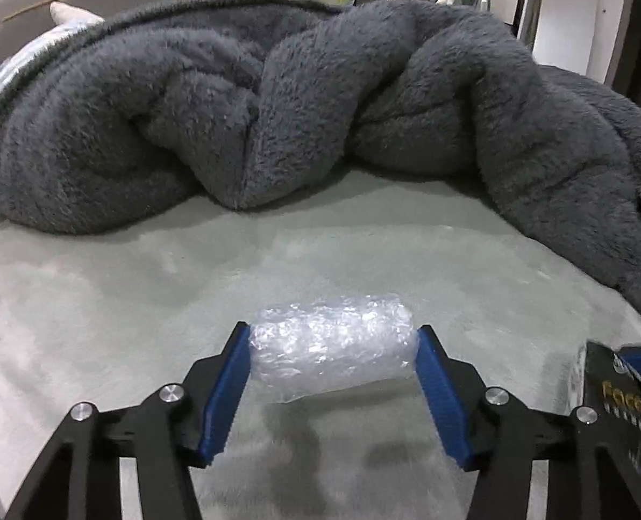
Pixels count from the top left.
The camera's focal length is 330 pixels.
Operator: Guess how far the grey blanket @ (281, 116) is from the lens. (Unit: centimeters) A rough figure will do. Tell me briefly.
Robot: Seen from the camera, the grey blanket @ (281, 116) lies at a depth of 22 cm.
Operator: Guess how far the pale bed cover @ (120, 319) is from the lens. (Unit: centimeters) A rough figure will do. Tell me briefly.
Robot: Seen from the camera, the pale bed cover @ (120, 319) lies at a depth of 17 cm.
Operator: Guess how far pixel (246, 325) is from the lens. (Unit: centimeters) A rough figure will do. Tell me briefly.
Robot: Seen from the camera, pixel (246, 325) lies at a depth of 12 cm.
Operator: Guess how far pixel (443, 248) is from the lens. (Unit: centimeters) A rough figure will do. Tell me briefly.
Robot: Seen from the camera, pixel (443, 248) lies at a depth of 23 cm.
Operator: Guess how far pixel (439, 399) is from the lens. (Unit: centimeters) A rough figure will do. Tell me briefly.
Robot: Seen from the camera, pixel (439, 399) lies at a depth of 9 cm.
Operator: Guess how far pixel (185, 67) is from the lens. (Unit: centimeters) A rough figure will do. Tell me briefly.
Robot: Seen from the camera, pixel (185, 67) lies at a depth of 18 cm.
